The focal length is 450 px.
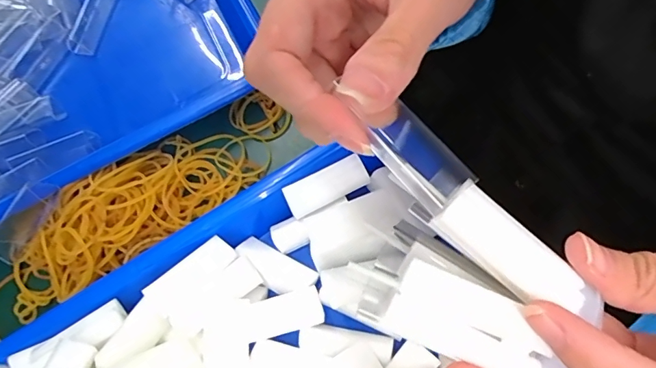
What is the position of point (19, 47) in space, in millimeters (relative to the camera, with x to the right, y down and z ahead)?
(-215, -95, 312)

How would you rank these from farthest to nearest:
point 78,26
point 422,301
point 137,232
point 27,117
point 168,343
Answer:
point 78,26 > point 27,117 > point 137,232 > point 168,343 > point 422,301

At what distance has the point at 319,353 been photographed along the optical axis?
8.62 inches

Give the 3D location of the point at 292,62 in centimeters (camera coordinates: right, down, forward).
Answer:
(-1.1, -3.9, 14.3)

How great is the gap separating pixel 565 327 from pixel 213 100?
220mm

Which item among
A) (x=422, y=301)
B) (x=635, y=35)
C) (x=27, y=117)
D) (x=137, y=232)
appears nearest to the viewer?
(x=422, y=301)

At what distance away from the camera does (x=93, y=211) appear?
0.257 m

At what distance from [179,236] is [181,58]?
5.51 inches

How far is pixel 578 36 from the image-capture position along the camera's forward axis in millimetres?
182

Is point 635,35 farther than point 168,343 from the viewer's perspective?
No

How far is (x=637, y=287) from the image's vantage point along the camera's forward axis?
0.128 meters

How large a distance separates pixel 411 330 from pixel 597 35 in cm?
13.7

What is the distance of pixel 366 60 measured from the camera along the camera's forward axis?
0.443 feet

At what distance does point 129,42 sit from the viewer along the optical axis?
1.059 ft

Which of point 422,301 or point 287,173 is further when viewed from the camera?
point 287,173

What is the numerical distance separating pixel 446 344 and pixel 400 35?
9.4 centimetres

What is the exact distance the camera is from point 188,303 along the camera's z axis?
0.227 m

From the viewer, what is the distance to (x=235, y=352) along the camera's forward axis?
224 millimetres

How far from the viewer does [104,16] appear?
0.331 metres

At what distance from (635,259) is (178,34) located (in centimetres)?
30.4

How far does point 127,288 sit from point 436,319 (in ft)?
0.561

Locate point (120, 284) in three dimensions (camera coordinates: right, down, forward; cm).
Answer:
(-10.8, 5.3, 23.4)
